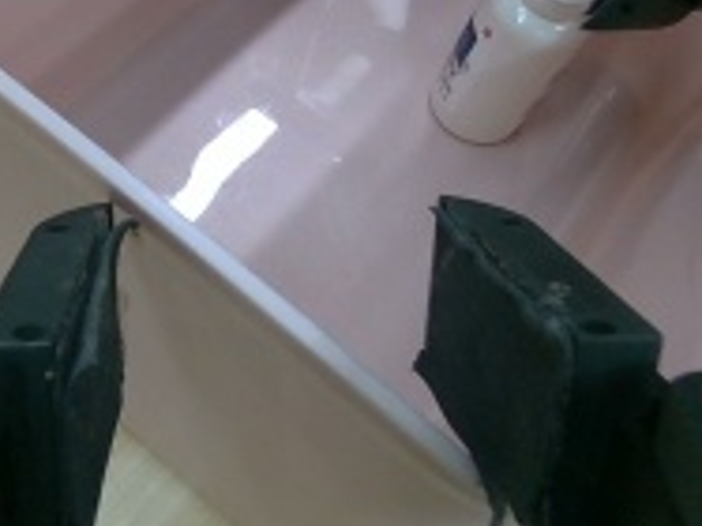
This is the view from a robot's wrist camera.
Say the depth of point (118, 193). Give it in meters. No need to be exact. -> About 0.09 m
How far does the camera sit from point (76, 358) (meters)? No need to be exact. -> About 0.07 m
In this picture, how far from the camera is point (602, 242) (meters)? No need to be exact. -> About 0.26 m
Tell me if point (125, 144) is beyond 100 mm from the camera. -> Yes
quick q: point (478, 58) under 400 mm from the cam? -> Yes
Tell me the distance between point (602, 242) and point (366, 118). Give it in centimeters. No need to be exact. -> About 8 cm
